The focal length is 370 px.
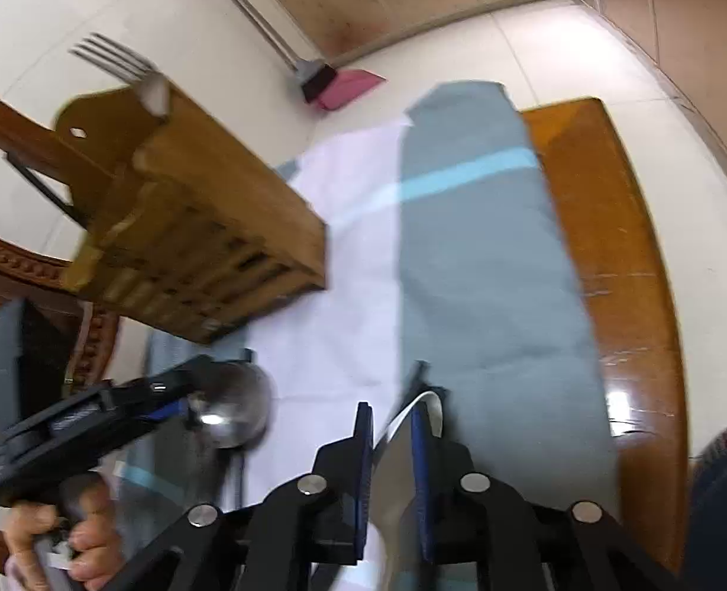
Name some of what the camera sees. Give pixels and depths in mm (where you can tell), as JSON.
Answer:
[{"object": "white spoon", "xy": [397, 475]}, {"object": "wooden table", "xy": [625, 269], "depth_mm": 137}]

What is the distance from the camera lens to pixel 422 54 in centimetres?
118.2

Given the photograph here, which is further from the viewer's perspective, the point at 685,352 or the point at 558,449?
the point at 685,352

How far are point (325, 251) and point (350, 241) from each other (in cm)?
1.9

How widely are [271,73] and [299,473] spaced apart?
4.236 ft

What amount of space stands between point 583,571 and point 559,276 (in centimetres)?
13.6

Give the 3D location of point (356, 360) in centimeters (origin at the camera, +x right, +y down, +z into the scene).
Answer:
(-0.4, 3.5, 19.7)

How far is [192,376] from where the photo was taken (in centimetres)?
19.4

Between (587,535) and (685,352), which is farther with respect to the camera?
(685,352)

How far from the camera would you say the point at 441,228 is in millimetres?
202

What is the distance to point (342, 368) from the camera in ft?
0.655

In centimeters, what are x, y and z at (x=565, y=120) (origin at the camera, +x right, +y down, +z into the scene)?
(12.8, -11.8, 19.2)

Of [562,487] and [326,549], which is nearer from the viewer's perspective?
[326,549]

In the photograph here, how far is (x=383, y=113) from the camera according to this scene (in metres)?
1.087

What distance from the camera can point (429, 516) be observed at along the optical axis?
6.2cm

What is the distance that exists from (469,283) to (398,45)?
1.583 metres

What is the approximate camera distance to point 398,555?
4.74 inches

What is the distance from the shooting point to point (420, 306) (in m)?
0.188
